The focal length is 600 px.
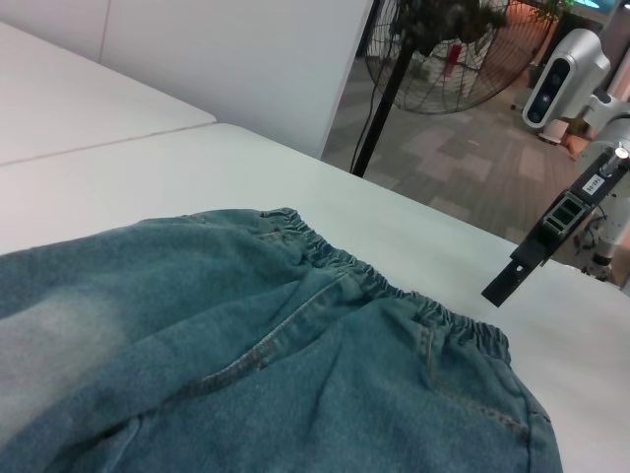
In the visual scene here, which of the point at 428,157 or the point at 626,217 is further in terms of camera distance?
the point at 428,157

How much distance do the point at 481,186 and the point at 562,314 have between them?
2.998m

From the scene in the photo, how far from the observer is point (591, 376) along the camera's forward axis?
497 mm

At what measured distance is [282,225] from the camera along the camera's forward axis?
49.9cm

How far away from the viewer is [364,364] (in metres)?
0.371

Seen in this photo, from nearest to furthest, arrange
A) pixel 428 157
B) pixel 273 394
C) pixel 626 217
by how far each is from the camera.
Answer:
1. pixel 273 394
2. pixel 626 217
3. pixel 428 157

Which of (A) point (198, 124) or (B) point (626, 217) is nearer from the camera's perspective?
(A) point (198, 124)

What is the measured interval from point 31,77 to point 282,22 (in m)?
0.337

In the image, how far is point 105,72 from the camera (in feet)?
2.935

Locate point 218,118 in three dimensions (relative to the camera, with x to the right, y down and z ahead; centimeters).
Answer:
(-13.8, -18.5, 91.6)

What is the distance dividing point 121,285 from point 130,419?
9.9 centimetres

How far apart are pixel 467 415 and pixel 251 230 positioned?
210 millimetres

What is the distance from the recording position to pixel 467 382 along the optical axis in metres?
0.390

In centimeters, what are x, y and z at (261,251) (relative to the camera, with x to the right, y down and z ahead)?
(-3.5, 0.9, 44.1)

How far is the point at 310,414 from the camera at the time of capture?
0.319 m

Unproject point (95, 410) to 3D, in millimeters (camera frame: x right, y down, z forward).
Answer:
(-90, 73, 258)

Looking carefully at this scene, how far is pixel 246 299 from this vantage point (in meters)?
0.373

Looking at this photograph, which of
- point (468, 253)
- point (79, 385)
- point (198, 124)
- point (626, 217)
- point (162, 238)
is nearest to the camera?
point (79, 385)

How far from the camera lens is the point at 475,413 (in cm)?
36.1

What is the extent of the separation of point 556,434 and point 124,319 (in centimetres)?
29.1

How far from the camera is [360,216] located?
67.9 centimetres

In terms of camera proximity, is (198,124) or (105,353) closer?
(105,353)

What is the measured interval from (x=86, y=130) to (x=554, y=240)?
483 mm
